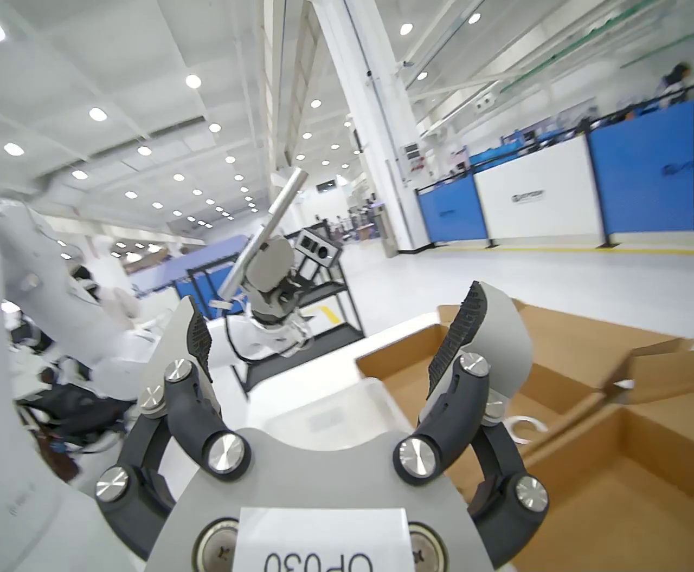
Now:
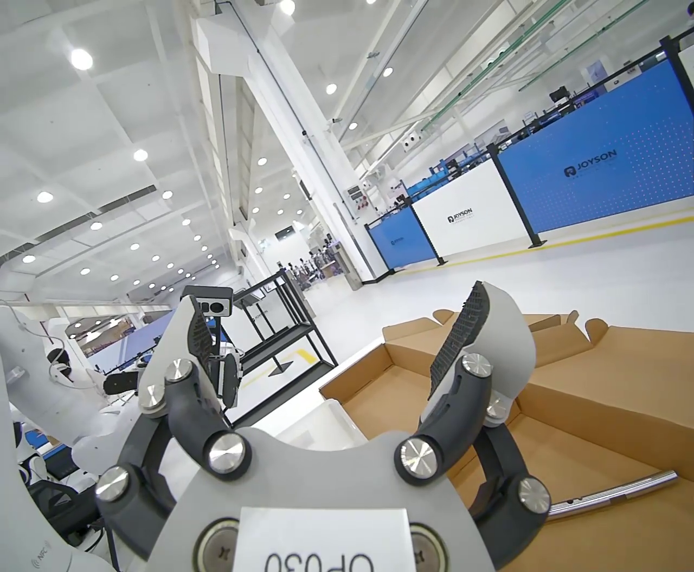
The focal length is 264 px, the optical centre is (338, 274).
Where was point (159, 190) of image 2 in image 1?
[207, 121]
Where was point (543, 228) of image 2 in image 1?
[621, 228]
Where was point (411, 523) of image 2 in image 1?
on the gripper
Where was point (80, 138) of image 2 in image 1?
[137, 55]
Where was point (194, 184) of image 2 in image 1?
[243, 120]
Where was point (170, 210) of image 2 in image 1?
[216, 144]
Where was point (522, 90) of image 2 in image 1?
[625, 67]
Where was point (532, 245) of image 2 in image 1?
[602, 245]
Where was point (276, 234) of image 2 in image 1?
[318, 186]
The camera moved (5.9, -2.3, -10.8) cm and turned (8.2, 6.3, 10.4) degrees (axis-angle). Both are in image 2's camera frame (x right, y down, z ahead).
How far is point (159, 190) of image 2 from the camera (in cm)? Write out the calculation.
In image 1: (207, 121)
Lens distortion: small
With the camera's turn undone = (207, 121) rotated by (-8.2, -6.3, -10.4) degrees = (156, 188)
Parallax in x = 156 − 159 = -3 px, too small to triangulate
Depth ≈ 437.8 cm
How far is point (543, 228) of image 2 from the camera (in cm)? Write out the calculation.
In image 1: (621, 228)
Lens distortion: too large to triangulate
Depth ≈ 236.7 cm
